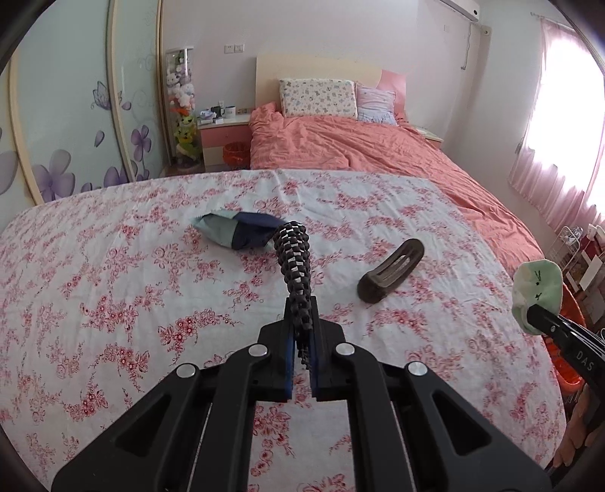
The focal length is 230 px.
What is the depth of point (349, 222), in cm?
30.7
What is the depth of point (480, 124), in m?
1.980
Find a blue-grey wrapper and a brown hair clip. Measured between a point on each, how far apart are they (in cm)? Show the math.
Blue-grey wrapper: at (238, 228), depth: about 24.8 cm
Brown hair clip: at (391, 270), depth: about 23.8 cm
Offset in the image plane: about 17.2 cm
Depth offset = 24.8 - 23.8 = 1.0 cm
Total distance = sqrt(offset in the image plane^2 + depth offset^2) = sqrt(17.2^2 + 1.0^2) = 17.2 cm
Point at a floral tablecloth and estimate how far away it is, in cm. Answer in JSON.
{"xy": [113, 287], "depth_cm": 19.7}
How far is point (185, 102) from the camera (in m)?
1.540
